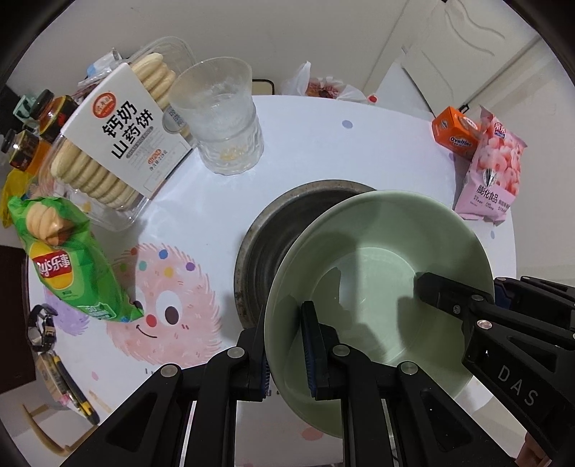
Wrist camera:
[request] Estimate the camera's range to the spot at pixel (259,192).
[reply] 9.6 inches
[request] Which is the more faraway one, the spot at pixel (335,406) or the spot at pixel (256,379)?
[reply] the spot at pixel (335,406)
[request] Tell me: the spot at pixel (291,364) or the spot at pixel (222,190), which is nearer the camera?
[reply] the spot at pixel (291,364)
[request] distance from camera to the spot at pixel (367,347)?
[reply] 5.0 inches
